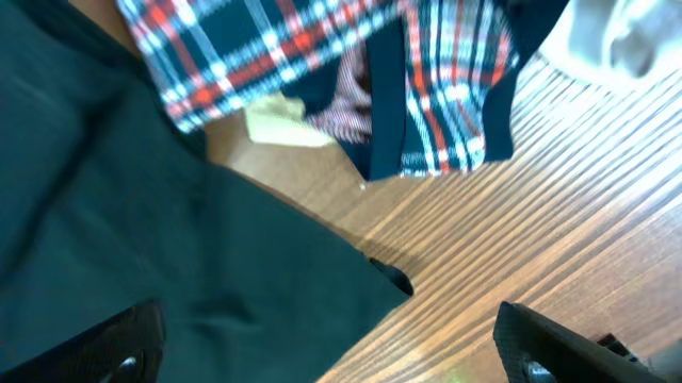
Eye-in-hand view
Camera-to-point at (669, 159) range, in centimetres?
Answer:
21.5 cm
From this vantage point, how far off is the point at (142, 236), in centimetres?
Answer:
21.5 cm
Distance of the point at (291, 313) relative to the point at (669, 159), in centimetres?
Answer:
26.7 cm
Is the point at (149, 318) or the point at (562, 51) the nearer one?
Answer:
the point at (149, 318)
Can you tell how far the point at (443, 139) is from the camera, in centimetres?
Answer:
16.9 cm
